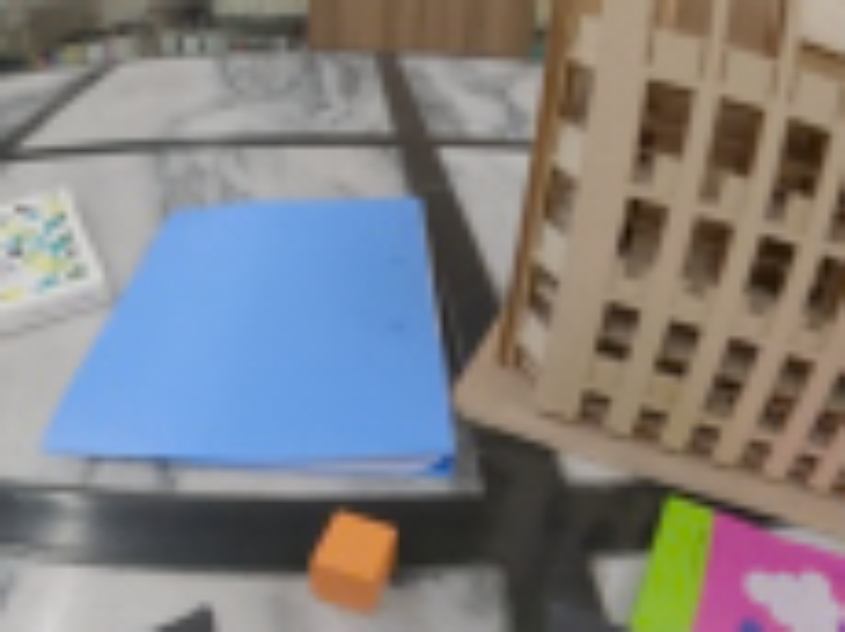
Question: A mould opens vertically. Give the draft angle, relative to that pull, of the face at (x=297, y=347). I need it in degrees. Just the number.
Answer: 87

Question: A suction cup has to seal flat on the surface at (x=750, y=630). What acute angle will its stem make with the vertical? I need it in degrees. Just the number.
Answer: 1

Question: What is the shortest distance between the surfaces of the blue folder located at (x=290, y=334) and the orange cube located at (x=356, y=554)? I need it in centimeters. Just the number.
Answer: 5.4

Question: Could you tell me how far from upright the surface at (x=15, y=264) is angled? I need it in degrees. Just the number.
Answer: 89

